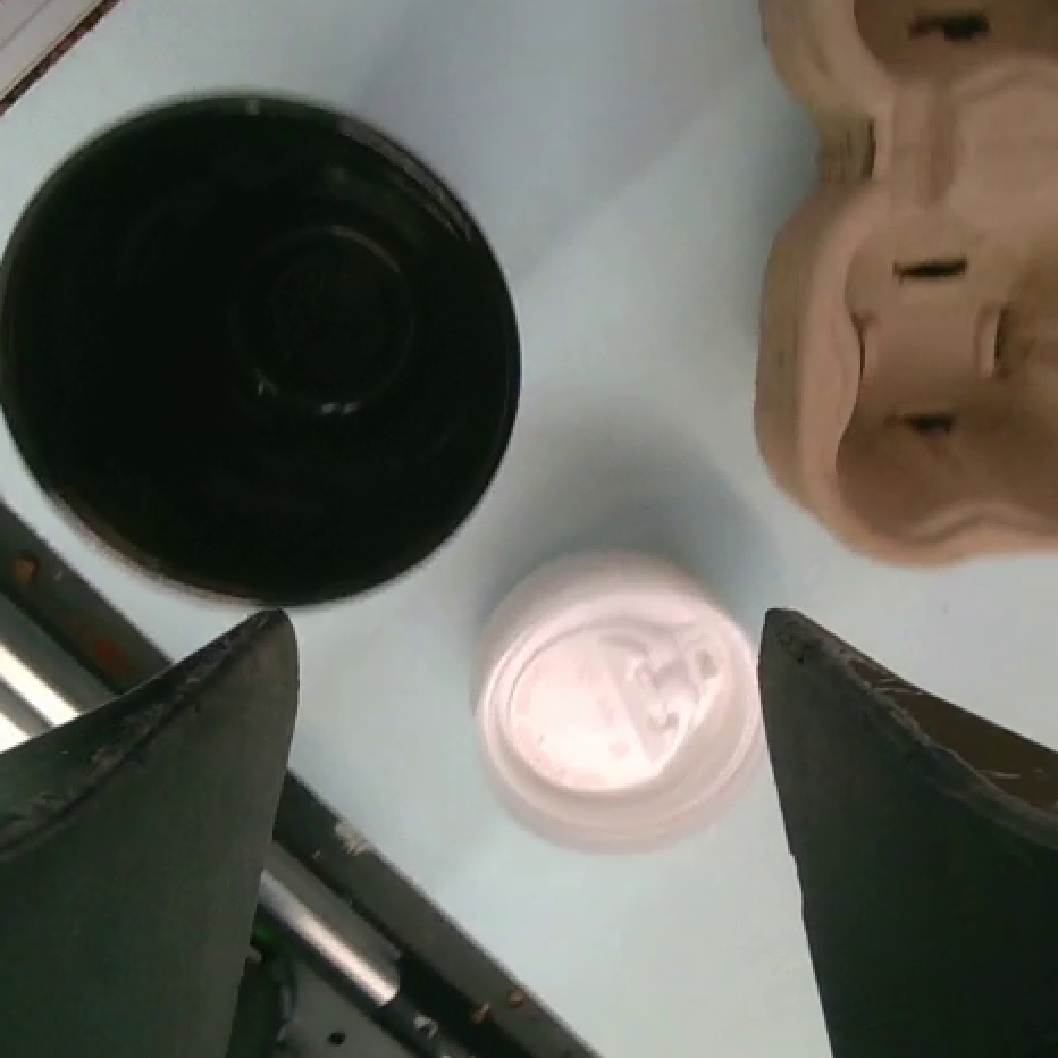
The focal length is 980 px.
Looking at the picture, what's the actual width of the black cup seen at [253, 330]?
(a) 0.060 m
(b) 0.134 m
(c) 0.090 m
c
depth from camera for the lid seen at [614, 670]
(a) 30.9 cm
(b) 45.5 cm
a
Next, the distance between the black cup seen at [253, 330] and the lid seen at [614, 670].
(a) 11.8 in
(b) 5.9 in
b
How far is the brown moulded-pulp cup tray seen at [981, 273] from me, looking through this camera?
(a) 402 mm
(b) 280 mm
b
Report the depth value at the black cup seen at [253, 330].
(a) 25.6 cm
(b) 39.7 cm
a
